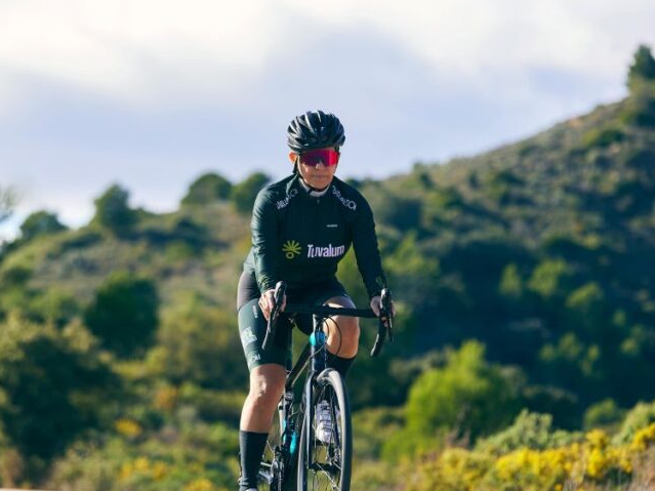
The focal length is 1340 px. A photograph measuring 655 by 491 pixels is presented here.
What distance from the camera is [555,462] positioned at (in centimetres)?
1408

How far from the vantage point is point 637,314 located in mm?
76549

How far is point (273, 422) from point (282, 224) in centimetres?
129

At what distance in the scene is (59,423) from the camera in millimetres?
36646

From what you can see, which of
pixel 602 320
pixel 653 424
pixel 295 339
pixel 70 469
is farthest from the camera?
pixel 602 320

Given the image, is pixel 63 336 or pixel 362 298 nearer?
pixel 63 336

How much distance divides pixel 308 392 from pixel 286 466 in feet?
1.67

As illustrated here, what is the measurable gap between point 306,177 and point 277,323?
83 cm

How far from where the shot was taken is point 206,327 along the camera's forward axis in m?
74.2

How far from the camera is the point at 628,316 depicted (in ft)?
249

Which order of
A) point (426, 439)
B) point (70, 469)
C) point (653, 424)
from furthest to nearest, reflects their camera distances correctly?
point (426, 439), point (70, 469), point (653, 424)

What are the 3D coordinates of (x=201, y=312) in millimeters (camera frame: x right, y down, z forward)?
(-7184, 3795, 76390)

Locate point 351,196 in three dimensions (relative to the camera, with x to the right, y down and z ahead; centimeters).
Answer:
(13, -27, 746)

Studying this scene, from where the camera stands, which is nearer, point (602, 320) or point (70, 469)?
point (70, 469)

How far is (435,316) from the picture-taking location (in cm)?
7951

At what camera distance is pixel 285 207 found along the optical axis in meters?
7.29

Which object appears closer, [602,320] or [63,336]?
[63,336]

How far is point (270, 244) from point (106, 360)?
3240 cm

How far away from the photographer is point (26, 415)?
1414 inches

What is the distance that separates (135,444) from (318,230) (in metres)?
43.2

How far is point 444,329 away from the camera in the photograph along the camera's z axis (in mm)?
78743

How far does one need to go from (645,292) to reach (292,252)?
74.8m

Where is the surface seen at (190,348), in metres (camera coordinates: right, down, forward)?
(-7.44, 5.55, 72.52)
